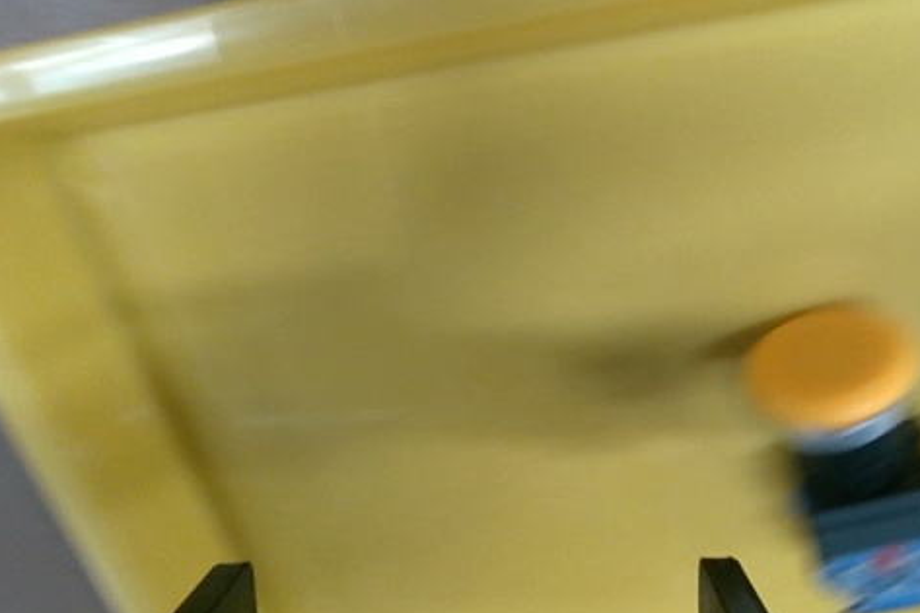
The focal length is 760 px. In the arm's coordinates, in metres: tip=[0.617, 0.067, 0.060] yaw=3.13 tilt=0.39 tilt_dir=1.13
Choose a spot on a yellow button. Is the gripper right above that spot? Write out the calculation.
Yellow button: pixel (849, 423)
Where the gripper would land: (524, 406)
Error right in the picture ≈ 0.081 m
Error up in the picture ≈ 0.022 m (measured parallel to the ground, though from here the point appears below the landing spot)
Picture right, in the arm's axes = (cos(yaw), sin(yaw)) = (cos(3.13), sin(3.13)) = (-1.000, 0.012)
Picture up, in the arm's axes = (-sin(yaw), cos(yaw)) = (-0.012, -1.000)
Move = error right * picture right + error up * picture up = 0.081 * (-1.000, 0.012) + 0.022 * (-0.012, -1.000) = (-0.081, -0.021) m
New position = tip + move = (0.617, 0.067) + (-0.081, -0.021) = (0.536, 0.046) m
Length of the move = sqrt((-0.081)^2 + (-0.021)^2) = 0.084 m
Lined up (within 0.02 m)? 0.084 >= 0.02, so no
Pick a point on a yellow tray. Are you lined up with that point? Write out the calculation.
Yellow tray: pixel (487, 218)
Where the gripper would land: (524, 406)
Error right in the picture ≈ -0.009 m
Error up in the picture ≈ 0.058 m
Picture right, in the arm's axes = (cos(yaw), sin(yaw)) = (cos(3.13), sin(3.13)) = (-1.000, 0.012)
Picture up, in the arm's axes = (-sin(yaw), cos(yaw)) = (-0.012, -1.000)
Move = error right * picture right + error up * picture up = -0.009 * (-1.000, 0.012) + 0.058 * (-0.012, -1.000) = (0.008, -0.058) m
New position = tip + move = (0.617, 0.067) + (0.008, -0.058) = (0.625, 0.009) m
Length of the move = sqrt(0.008^2 + (-0.058)^2) = 0.059 m
Lined up (within 0.02 m)? 0.059 >= 0.02, so no
